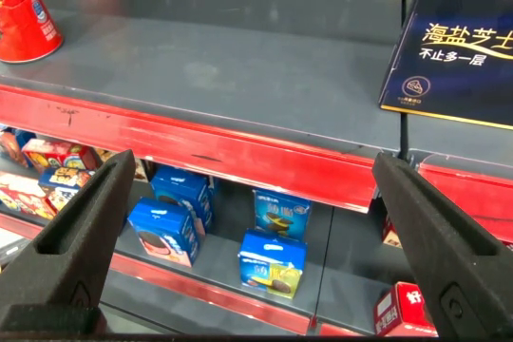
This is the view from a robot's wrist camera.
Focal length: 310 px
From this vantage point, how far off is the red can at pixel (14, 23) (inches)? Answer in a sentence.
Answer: The z-distance from the camera to the red can at pixel (14, 23) is 11.5 in.
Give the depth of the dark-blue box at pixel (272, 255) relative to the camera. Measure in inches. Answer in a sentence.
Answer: In camera coordinates, the dark-blue box at pixel (272, 255) has a depth of 19.5 in.
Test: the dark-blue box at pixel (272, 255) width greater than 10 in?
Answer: no
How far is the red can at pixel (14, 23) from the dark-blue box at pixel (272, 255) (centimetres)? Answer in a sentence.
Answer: The actual distance between the red can at pixel (14, 23) and the dark-blue box at pixel (272, 255) is close to 43.7 cm.
